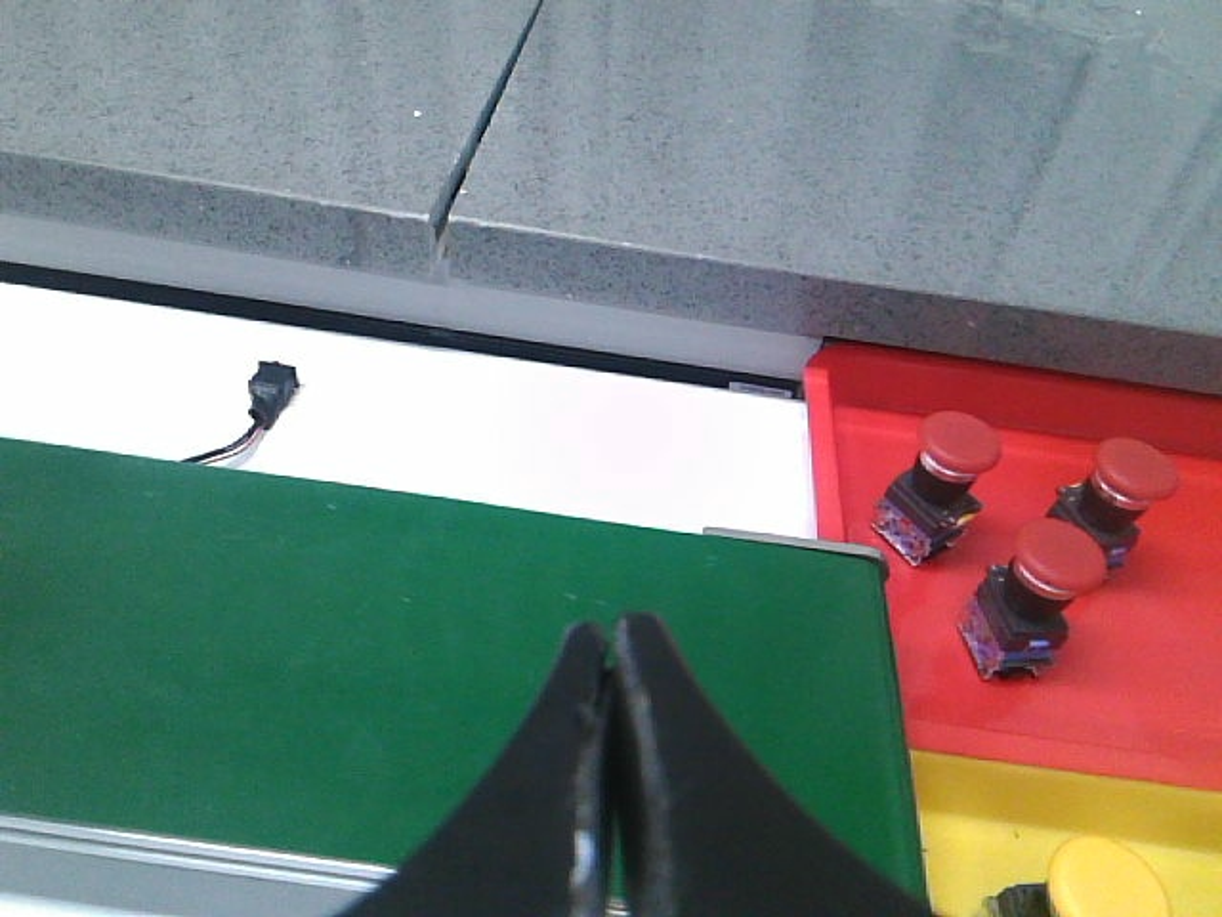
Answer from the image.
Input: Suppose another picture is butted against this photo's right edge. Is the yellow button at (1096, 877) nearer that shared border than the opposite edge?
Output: Yes.
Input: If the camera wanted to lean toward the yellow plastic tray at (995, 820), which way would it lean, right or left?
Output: Right.
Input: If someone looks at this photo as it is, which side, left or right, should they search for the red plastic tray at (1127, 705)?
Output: Right.
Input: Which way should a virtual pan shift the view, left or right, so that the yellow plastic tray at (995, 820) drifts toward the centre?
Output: Right.
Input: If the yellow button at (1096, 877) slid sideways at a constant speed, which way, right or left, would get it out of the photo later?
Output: Left.
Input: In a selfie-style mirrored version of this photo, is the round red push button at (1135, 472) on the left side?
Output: Yes.
